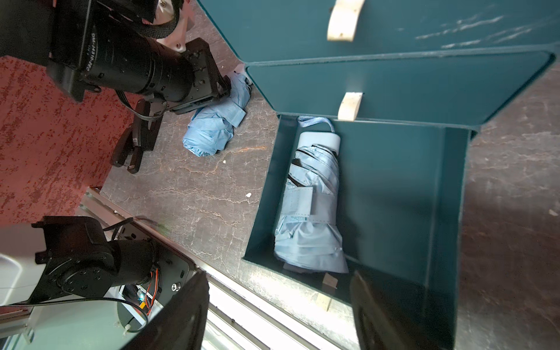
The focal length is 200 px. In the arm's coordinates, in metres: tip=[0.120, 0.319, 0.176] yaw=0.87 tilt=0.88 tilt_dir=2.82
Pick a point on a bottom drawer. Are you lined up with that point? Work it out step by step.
Bottom drawer: at (393, 181)
Spot straight below the gripper: (327, 263)
Error right in the image ≈ 0.076 m
Error up in the image ≈ 0.084 m
Image right, in the arm's axes = (cos(yaw), sin(yaw)) = (cos(0.87), sin(0.87)) = (0.645, 0.764)
Image up, in the arm's axes = (-sin(yaw), cos(yaw)) = (-0.764, 0.645)
Move = error right · image right + error up · image up = 0.076 · (0.645, 0.764) + 0.084 · (-0.764, 0.645) = (-0.015, 0.112) m
Target = tip + move = (0.120, 0.319) + (-0.015, 0.112) = (0.105, 0.431) m
Distance to move = √((-0.015)² + 0.112²) = 0.113 m
Lined up (within 0.02 m)? 0.113 ≥ 0.02, so no
